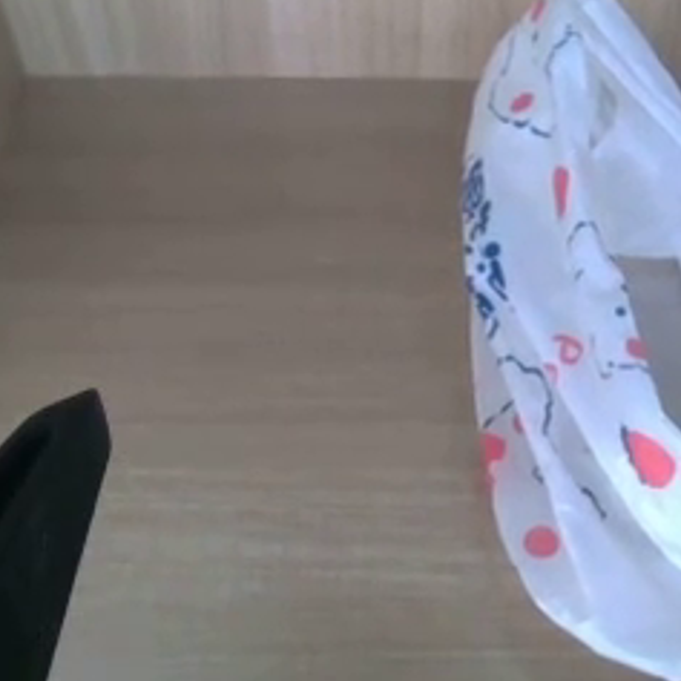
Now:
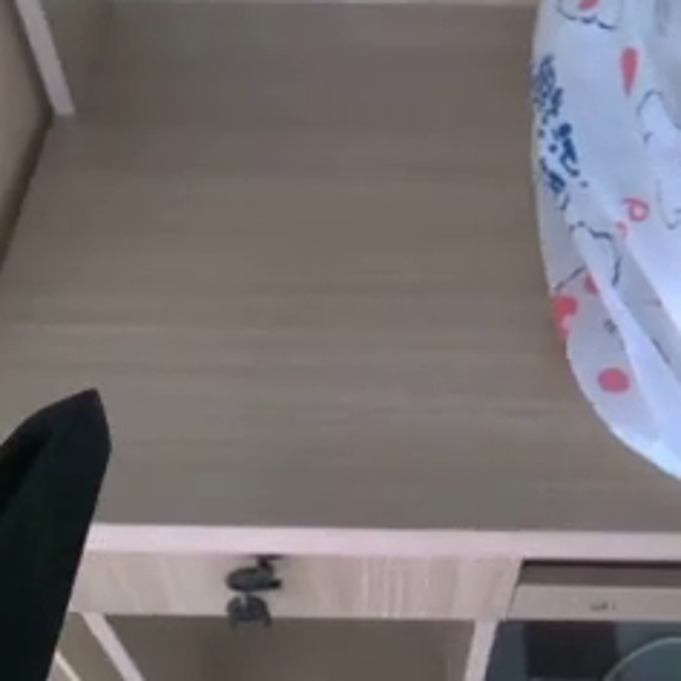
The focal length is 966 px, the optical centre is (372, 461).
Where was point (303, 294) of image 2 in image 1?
[212, 422]
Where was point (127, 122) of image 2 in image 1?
[34, 217]
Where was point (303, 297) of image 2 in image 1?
[212, 426]
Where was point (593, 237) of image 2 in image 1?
[523, 371]
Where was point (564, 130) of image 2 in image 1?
[492, 250]
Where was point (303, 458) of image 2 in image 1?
[201, 623]
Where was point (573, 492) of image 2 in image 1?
[499, 663]
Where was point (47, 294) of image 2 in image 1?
out of view
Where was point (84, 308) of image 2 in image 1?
out of view
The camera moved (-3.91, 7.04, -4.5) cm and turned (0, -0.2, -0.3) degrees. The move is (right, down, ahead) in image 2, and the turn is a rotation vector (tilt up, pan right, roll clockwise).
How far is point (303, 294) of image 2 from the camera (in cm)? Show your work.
Same point in image 1: (212, 422)
Lens distortion: small
Corrected for the turn = (212, 422) rotated by (0, 0.2, 0.3) degrees = (216, 421)
Disparity in y = 421 - 294 = 127 px
Pixels from centre = 421 - 461 = -40 px
Depth = (focal length × move down - pixels from centre × move ahead) / disparity = (966 × 7.04 - (-40) × (-4.5)) / 127 = (6800.64 - 180) / 127 = 6620.64 / 127 = 52.1 cm
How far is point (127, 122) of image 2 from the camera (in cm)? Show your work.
Same point in image 1: (34, 217)
Lens distortion: small
Corrected for the turn = (34, 217) rotated by (0, 0.2, 0.3) degrees = (39, 216)
Disparity in y = 216 - 122 = 94 px
Pixels from centre = 216 - 461 = -245 px
Depth = (focal length × move down - pixels from centre × move ahead) / disparity = (966 × 7.04 - (-245) × (-4.5)) / 94 = (6800.64 - 1102.5) / 94 = 5698.14 / 94 = 60.6 cm
